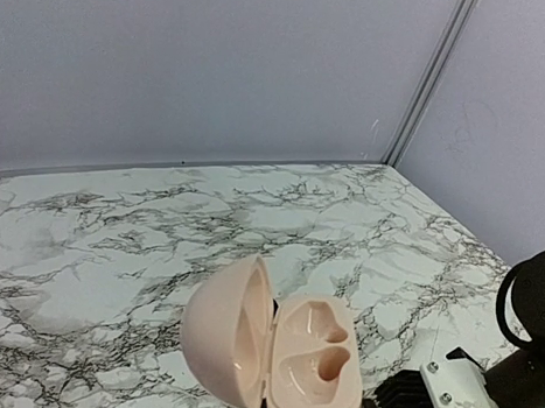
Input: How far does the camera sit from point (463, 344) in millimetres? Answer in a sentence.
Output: As far as I can tell, point (463, 344) is 459 mm from the camera.
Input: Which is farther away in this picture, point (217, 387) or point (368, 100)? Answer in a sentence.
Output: Checking point (217, 387) against point (368, 100), the farther from the camera turns out to be point (368, 100).
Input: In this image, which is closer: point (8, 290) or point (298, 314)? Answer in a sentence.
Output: Comparing point (8, 290) with point (298, 314), the nearer to the camera is point (298, 314).
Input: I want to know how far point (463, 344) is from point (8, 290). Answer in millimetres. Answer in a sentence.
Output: The actual distance between point (463, 344) and point (8, 290) is close to 544 mm.
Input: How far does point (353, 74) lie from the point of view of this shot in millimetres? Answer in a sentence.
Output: Relative to the camera, point (353, 74) sits at a depth of 739 mm.
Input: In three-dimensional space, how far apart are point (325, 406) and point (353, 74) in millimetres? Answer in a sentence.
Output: A straight line from point (325, 406) to point (353, 74) would be 744 mm long.
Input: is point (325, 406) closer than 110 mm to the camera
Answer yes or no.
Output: Yes.
